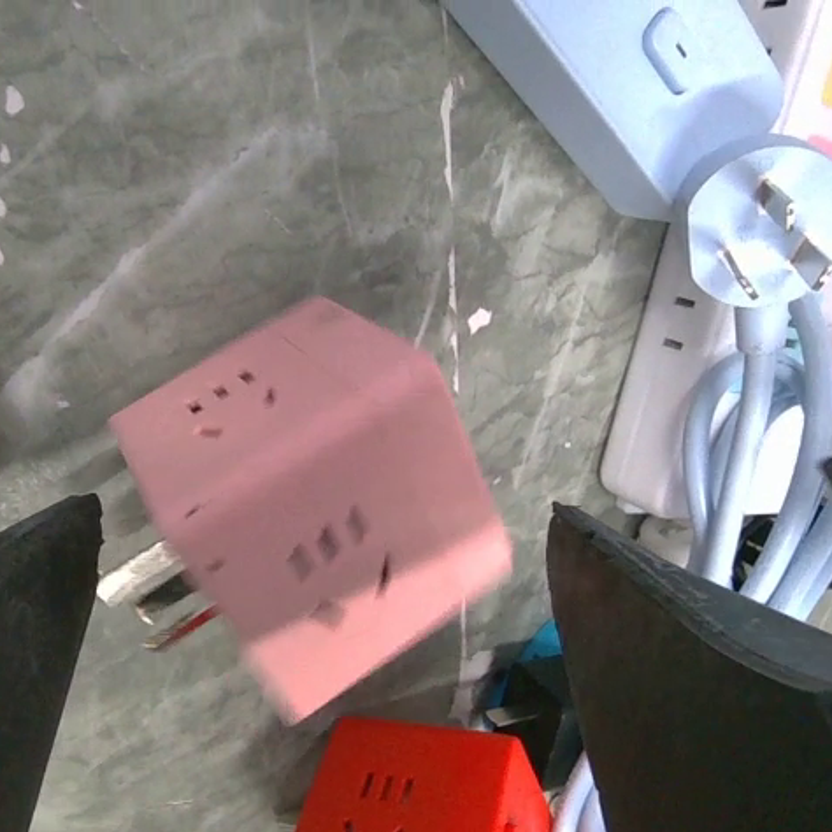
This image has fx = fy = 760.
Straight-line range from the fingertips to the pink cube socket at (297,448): 2.2 cm.
